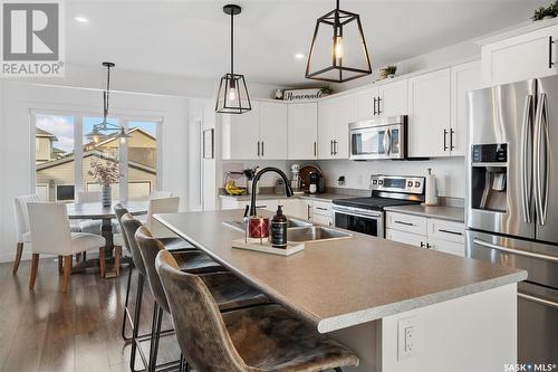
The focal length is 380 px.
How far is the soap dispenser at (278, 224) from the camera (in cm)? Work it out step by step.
Edge pixels: (279, 205), (278, 248)
Real span ≈ 19.1 cm
Span in pixels = √((279 − 278)² + (248 − 205)²) = 43 px
Depth = focal length × real span / span in pixels = 380 × 19.1 / 43 = 168.8 cm
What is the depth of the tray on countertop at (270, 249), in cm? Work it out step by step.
Edge pixels: (232, 243), (302, 250)
Real span ≈ 32.4 cm
Span in pixels = √((302 − 232)² + (250 − 243)²) = 70 px
Depth = focal length × real span / span in pixels = 380 × 32.4 / 70 = 175.9 cm
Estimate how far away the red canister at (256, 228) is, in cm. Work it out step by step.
Edge pixels: (247, 225), (269, 225)
Real span ≈ 10.6 cm
Span in pixels = 269 − 247 = 22 px
Depth = focal length × real span / span in pixels = 380 × 10.6 / 22 = 183.1 cm
